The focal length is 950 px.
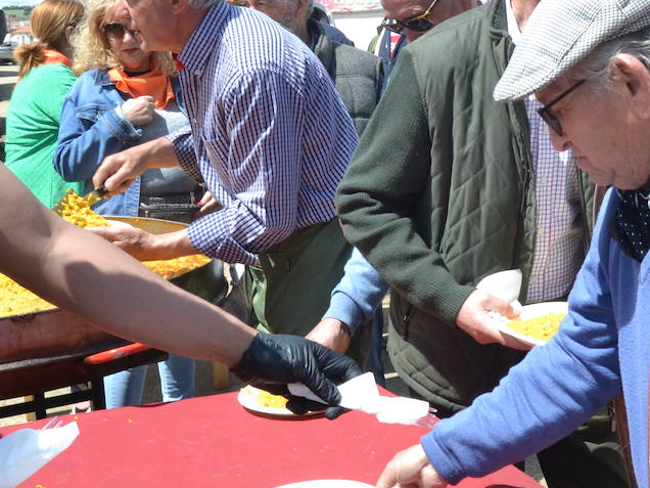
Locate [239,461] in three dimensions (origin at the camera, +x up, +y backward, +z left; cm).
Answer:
(-46, -207, 17)

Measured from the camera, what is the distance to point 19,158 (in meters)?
4.99

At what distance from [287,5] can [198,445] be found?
3.30m

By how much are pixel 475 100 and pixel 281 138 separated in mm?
780

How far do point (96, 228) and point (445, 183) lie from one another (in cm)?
135

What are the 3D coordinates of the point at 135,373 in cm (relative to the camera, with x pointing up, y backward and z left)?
(-56, -433, 82)

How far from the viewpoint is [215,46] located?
314 cm

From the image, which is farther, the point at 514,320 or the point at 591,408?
the point at 514,320

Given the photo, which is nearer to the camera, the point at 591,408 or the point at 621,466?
the point at 591,408

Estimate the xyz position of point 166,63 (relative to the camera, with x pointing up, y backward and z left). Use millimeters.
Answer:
(885, -4754, 771)

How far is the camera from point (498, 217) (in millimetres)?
2510

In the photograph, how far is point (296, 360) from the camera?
1958 millimetres

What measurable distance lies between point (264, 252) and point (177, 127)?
4.62 ft

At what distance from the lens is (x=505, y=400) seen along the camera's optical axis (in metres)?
1.89

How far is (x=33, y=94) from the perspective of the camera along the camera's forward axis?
5030mm

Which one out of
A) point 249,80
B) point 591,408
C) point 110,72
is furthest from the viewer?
point 110,72

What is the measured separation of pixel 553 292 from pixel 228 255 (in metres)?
1.11

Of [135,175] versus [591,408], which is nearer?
[591,408]

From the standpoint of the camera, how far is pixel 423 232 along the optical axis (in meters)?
2.68

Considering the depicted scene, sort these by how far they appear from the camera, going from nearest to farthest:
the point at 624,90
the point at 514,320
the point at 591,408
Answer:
the point at 624,90
the point at 591,408
the point at 514,320

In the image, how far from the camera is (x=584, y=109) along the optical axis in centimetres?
152

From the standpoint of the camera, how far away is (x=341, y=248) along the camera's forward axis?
11.1 ft

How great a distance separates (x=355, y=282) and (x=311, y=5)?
2.83 meters
